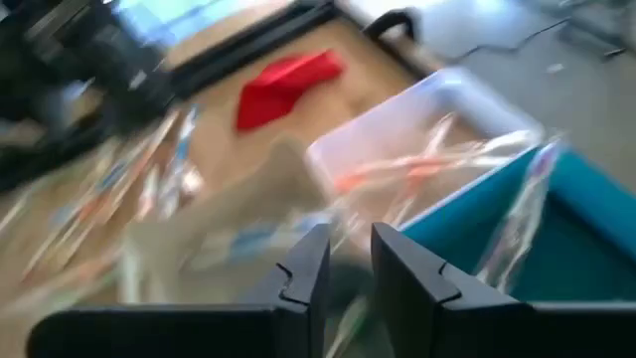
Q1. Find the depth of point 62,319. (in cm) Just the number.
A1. 3.3

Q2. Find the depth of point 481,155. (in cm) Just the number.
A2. 29.6

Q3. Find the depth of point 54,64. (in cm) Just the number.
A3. 25.7

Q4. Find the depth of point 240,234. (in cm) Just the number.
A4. 32.2

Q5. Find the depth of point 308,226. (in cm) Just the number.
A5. 25.9

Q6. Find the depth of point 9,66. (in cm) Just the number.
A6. 23.3

